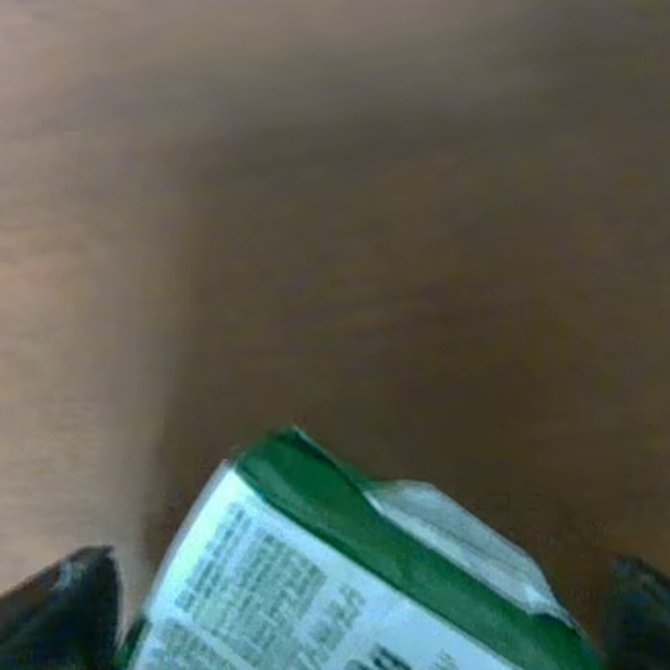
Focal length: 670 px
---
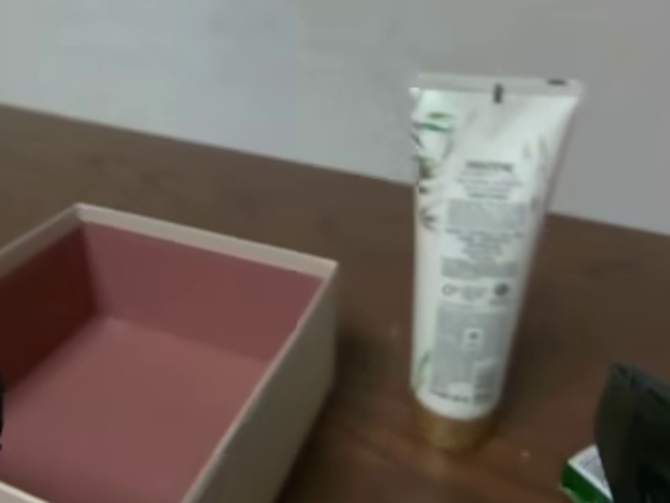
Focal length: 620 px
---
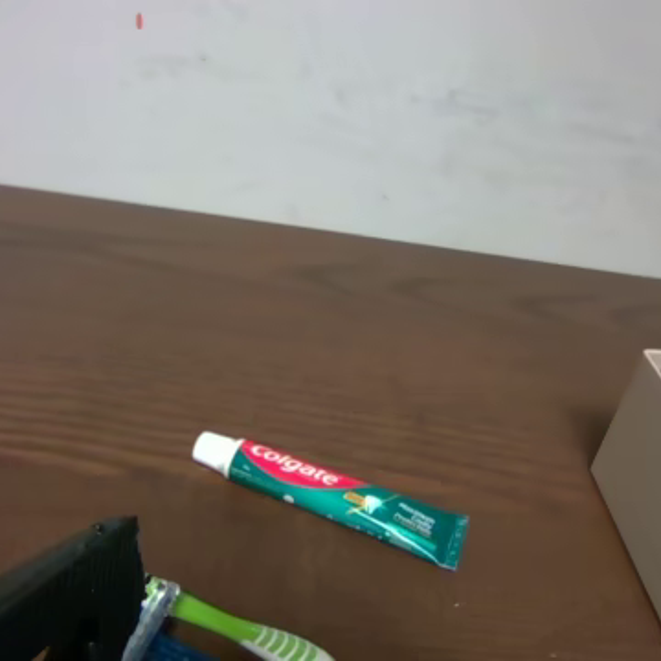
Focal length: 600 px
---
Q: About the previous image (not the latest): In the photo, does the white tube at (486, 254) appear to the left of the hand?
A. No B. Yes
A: A
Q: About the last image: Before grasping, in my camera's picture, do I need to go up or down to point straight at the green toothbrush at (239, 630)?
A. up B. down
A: B
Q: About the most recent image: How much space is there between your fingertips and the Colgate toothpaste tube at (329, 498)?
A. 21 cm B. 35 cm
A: A
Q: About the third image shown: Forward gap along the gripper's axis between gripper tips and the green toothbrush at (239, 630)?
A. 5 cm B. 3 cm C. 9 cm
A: C
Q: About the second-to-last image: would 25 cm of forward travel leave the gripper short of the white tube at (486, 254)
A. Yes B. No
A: B
